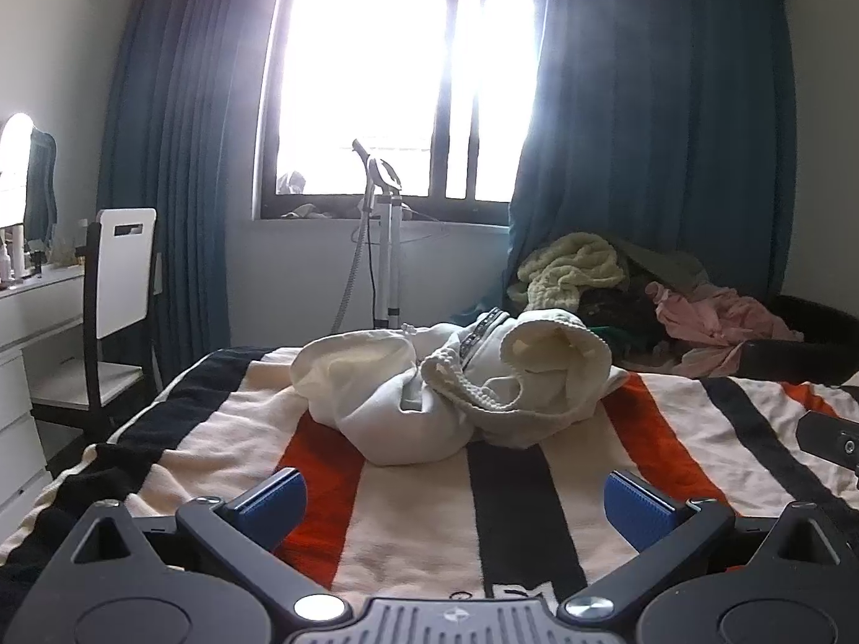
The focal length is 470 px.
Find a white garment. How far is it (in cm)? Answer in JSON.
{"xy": [409, 396], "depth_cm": 50.7}
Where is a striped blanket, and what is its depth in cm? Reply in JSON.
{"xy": [484, 522], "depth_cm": 40.3}
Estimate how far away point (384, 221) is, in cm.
172.6
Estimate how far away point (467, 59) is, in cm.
173.1
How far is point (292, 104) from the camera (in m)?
1.756
